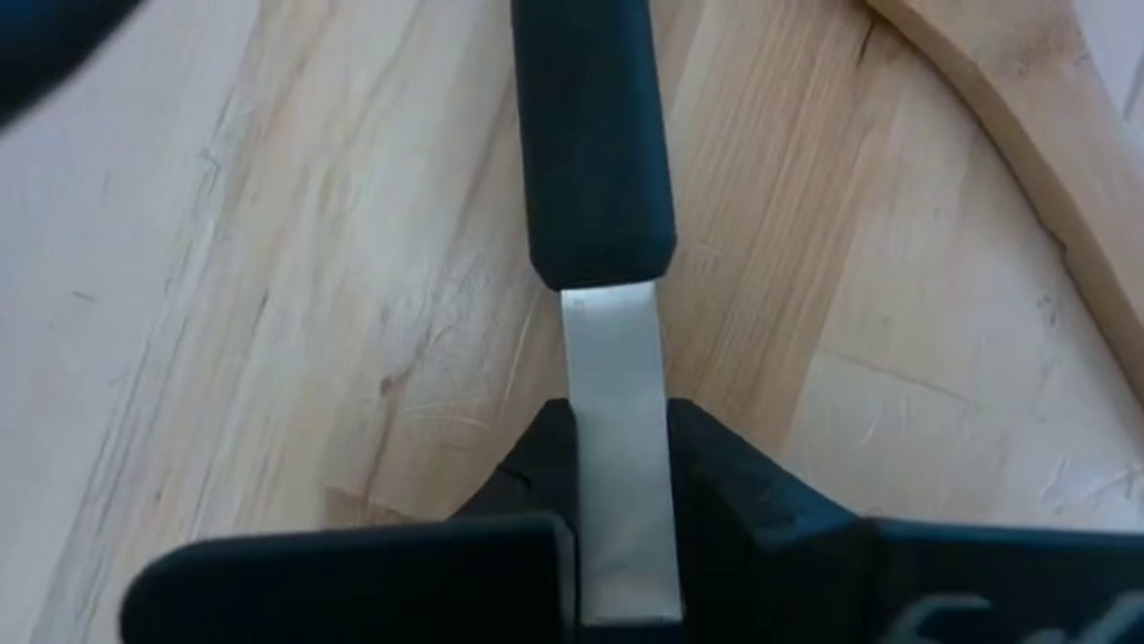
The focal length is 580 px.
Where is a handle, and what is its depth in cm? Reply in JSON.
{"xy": [597, 177], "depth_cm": 10.0}
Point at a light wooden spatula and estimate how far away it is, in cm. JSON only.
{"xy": [1007, 47], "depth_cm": 10.7}
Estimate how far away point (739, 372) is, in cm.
11.4
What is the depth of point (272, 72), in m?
0.11
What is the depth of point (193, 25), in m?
0.11
